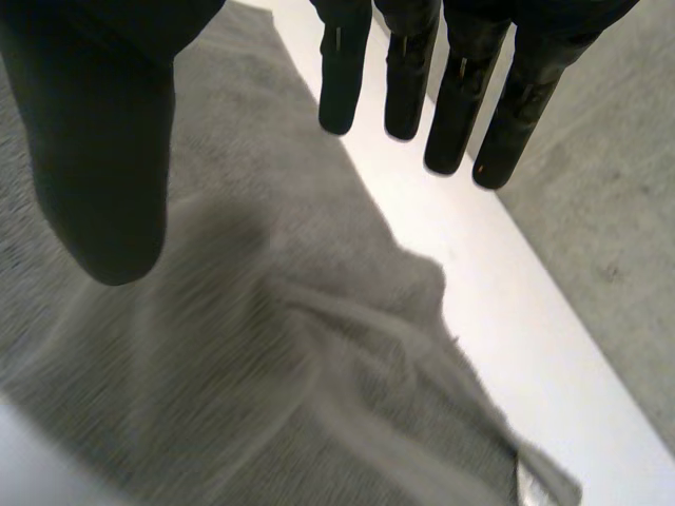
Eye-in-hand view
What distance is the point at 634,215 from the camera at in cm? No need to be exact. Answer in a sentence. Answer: The point at 634,215 lies at roughly 56 centimetres from the camera.
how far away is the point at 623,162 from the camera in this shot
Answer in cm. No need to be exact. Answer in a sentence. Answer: From the lens, the point at 623,162 is about 57 centimetres away.
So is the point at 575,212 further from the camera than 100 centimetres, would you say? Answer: no
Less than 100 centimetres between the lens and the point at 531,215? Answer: yes
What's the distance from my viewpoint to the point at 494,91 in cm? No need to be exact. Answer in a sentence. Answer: Seen from the camera, the point at 494,91 lies at a depth of 68 centimetres.
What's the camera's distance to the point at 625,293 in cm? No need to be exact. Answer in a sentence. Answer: From the lens, the point at 625,293 is about 57 centimetres away.
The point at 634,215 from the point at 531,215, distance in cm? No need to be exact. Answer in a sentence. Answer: The distance separating the point at 634,215 and the point at 531,215 is roughly 14 centimetres.
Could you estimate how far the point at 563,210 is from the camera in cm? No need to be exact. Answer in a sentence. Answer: The point at 563,210 has a depth from the camera of 62 centimetres.
